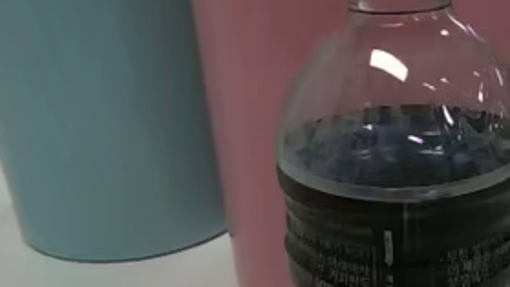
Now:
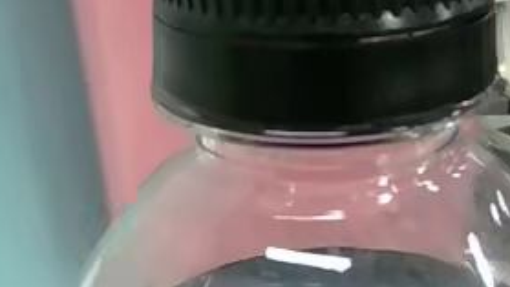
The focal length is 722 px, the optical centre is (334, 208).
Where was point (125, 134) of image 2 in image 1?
[229, 83]
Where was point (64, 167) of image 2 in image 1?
[181, 126]
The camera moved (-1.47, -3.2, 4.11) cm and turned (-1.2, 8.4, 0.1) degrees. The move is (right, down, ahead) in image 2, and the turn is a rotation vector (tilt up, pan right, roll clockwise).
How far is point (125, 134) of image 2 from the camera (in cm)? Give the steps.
In image 1: (229, 83)
Lens distortion: small
With the camera's turn undone = (229, 83) rotated by (1.2, -8.4, -0.1) degrees = (117, 63)
Shift in y = 63 − 134 = -71 px
Pixels from centre = 63 − 208 = -145 px
Depth = (focal length × move down − pixels from centre × move ahead) / shift = (722 × (-3.2) − (-145) × 4.11) / (-71) = (-2310.4 − (-595.95)) / (-71) = -1714.45 / (-71) = 24.1 cm
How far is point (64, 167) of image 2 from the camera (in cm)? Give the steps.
In image 1: (181, 126)
Lens distortion: small
With the camera's turn undone = (181, 126) rotated by (1.2, -8.4, -0.1) degrees = (65, 107)
Shift in y = 107 − 167 = -60 px
Pixels from centre = 107 − 208 = -101 px
Depth = (focal length × move down − pixels from centre × move ahead) / shift = (722 × (-3.2) − (-101) × 4.11) / (-60) = (-2310.4 − (-415.11)) / (-60) = -1895.29 / (-60) = 31.6 cm
